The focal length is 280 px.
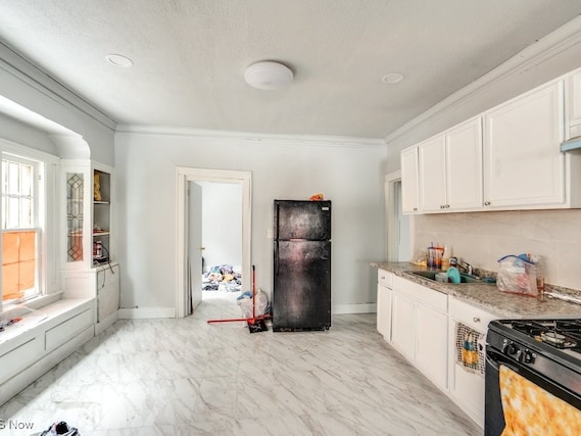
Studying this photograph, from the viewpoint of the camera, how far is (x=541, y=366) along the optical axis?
1.08m

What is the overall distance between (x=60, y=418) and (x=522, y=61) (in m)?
4.10

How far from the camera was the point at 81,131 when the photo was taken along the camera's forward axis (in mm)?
3049

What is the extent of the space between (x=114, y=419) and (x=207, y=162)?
2902 millimetres

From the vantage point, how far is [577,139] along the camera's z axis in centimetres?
134

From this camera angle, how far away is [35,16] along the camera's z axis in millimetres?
1734

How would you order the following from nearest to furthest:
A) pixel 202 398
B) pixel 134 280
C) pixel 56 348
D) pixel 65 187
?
pixel 202 398 < pixel 56 348 < pixel 65 187 < pixel 134 280

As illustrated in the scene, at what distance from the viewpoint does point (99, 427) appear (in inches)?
74.6

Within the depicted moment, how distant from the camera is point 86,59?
2.19 metres

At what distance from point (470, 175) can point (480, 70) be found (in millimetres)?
877

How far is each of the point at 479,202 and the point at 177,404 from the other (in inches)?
106

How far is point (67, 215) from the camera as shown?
3212mm

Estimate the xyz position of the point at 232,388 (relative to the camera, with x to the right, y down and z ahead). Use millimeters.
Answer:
(-465, 1383, 2293)

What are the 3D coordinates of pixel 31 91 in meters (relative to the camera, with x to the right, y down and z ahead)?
(-2.10, -1.03, 2.38)

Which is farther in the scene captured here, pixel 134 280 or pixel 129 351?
pixel 134 280

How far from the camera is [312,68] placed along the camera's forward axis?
2.22 meters

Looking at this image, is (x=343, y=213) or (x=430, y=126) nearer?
(x=430, y=126)

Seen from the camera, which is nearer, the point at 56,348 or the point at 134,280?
the point at 56,348

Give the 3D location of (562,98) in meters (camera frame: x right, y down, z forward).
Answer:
(1.45, -0.64, 1.42)

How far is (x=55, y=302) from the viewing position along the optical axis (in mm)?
3067

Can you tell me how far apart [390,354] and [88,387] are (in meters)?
2.68

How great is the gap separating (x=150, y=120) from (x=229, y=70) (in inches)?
68.9

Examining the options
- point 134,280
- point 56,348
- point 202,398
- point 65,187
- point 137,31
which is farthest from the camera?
point 134,280
